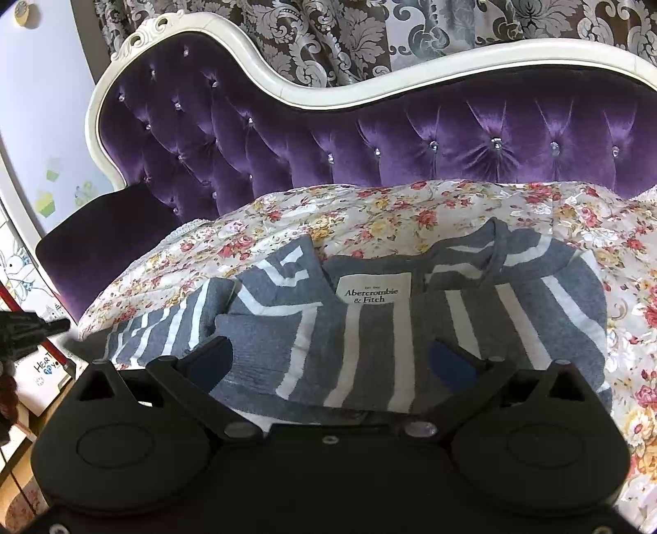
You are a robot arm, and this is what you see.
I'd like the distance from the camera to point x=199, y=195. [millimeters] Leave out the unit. 625
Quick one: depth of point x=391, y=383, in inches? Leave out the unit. 7.0
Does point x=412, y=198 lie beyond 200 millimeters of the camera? Yes.
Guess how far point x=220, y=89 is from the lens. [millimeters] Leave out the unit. 508
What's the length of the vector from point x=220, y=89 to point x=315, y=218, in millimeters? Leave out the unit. 371
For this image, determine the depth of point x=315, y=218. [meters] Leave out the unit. 0.409
